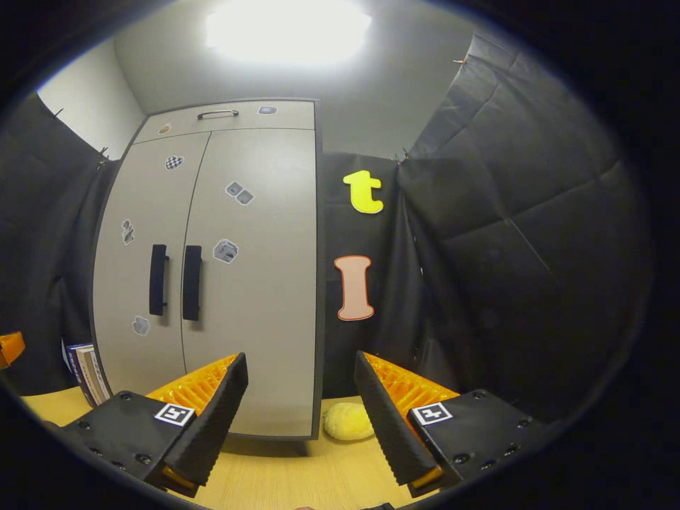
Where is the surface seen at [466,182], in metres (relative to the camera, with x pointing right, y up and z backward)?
(0.408, 0.255, -0.603)

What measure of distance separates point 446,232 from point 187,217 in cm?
79.0

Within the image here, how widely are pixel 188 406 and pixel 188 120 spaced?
701 millimetres

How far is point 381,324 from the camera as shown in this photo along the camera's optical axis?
102.6 centimetres

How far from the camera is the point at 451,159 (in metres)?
0.646

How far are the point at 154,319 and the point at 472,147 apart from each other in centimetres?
95.8

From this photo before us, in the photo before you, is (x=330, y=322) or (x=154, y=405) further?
(x=330, y=322)

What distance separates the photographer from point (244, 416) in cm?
33.7

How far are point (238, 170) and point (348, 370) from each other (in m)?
1.033

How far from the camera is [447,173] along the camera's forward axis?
2.268 ft

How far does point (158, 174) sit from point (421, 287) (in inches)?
42.45

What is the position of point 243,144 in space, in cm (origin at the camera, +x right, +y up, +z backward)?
(-20.6, 28.7, -42.3)

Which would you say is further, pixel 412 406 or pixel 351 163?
pixel 351 163

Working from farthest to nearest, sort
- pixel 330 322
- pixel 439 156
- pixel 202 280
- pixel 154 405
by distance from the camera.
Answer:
pixel 330 322 > pixel 439 156 > pixel 202 280 > pixel 154 405

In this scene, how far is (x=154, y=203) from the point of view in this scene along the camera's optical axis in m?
0.369

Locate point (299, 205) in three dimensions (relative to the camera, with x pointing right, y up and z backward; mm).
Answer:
(-76, 110, -422)

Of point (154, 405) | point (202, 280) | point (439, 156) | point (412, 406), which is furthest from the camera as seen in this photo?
point (439, 156)

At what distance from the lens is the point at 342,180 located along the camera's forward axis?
1.088m

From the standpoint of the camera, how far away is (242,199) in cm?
40.3

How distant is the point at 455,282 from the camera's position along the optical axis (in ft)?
2.451

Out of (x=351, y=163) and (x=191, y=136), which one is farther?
(x=351, y=163)

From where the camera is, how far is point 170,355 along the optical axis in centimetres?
32.3

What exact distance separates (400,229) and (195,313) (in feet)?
3.147
